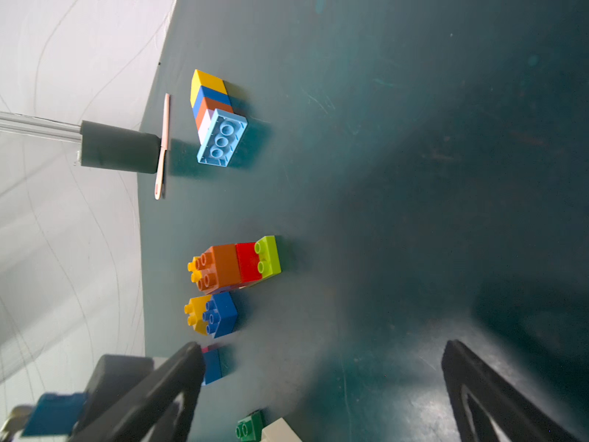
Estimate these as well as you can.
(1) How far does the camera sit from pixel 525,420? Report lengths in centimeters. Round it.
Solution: 6 centimeters
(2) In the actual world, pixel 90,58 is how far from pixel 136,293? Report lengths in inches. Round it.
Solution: 22 inches
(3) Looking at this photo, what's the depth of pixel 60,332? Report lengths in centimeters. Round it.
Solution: 63 centimeters
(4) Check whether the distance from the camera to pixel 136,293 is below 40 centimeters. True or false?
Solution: false
